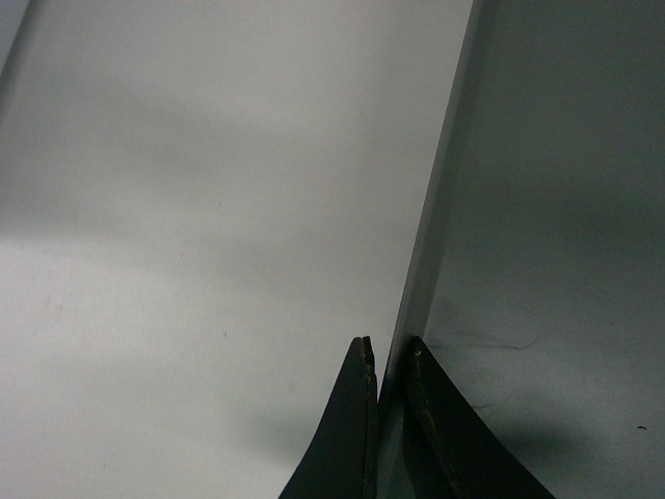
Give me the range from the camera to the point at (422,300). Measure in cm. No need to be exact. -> 11 centimeters
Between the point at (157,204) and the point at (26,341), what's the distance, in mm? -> 74 millimeters
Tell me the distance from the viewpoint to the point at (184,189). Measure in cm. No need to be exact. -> 18 centimeters
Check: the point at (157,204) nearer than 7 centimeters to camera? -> No
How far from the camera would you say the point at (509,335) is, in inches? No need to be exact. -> 4 inches
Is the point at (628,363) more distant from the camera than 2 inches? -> Yes
